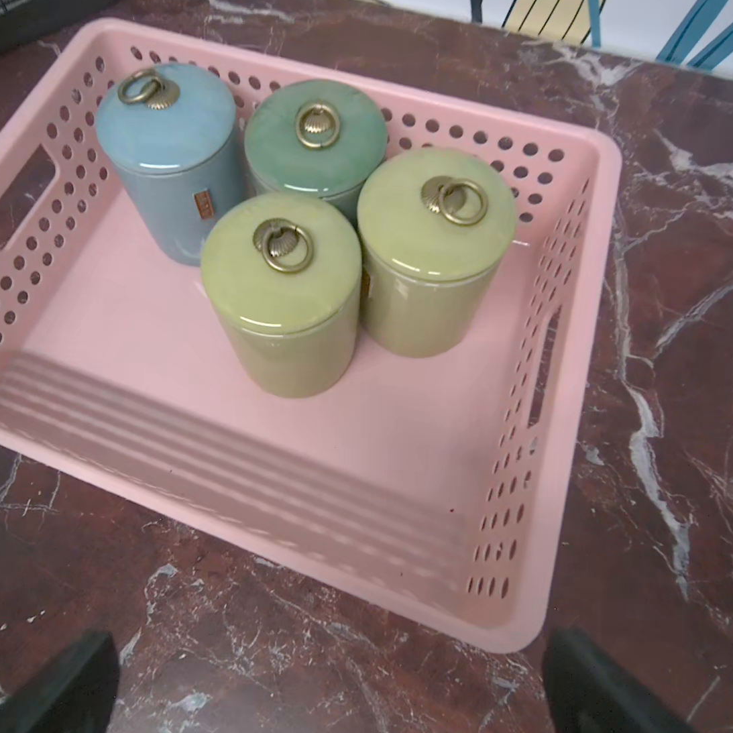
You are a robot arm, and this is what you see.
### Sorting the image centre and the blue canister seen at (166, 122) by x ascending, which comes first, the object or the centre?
The object.

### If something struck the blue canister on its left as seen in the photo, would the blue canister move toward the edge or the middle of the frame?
The middle.

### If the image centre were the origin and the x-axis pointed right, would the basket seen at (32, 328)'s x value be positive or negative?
Negative.

